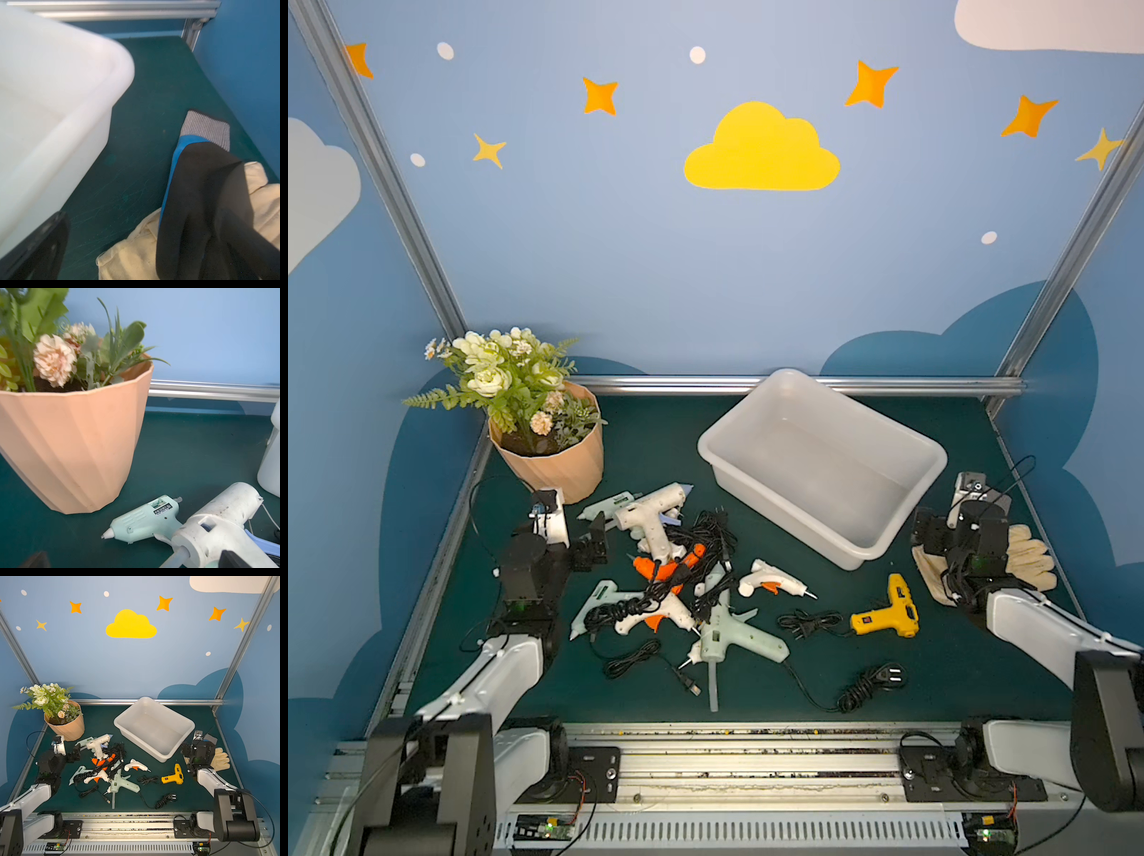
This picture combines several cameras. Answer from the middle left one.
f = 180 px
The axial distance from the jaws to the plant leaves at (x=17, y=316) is 10.8 cm.
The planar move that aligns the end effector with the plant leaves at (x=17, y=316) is 9.3 cm left and 11.6 cm up.
